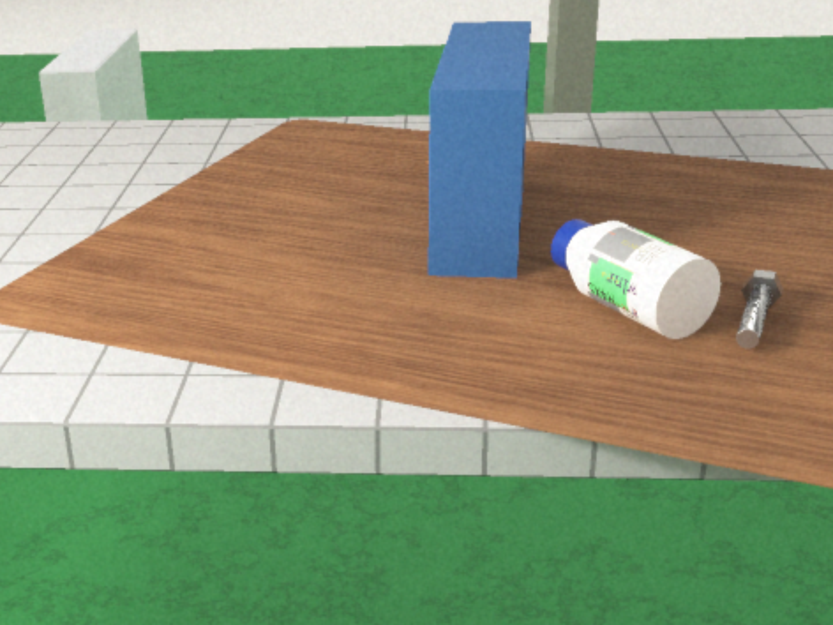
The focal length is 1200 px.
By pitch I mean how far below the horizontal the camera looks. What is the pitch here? ~25 degrees
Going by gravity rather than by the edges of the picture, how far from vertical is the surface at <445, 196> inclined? ~0 degrees
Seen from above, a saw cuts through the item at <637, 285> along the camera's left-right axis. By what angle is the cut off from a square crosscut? ~33 degrees
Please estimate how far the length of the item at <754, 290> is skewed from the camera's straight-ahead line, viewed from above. ~20 degrees
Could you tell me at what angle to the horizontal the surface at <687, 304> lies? ~90 degrees
